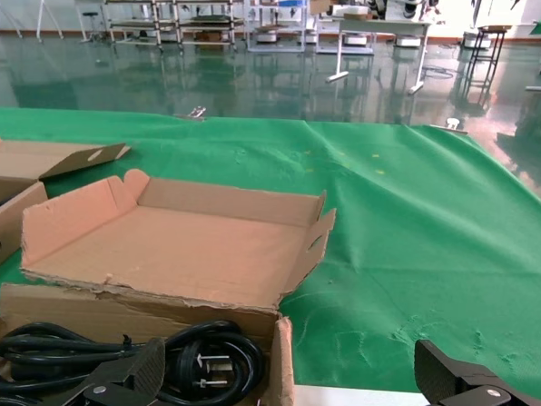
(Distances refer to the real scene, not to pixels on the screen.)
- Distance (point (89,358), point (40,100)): 360 cm
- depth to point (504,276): 34 cm
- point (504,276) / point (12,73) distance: 490 cm
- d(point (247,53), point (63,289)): 457 cm
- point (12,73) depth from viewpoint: 389 cm
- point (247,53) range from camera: 443 cm
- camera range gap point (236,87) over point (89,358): 308 cm
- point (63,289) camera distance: 30 cm
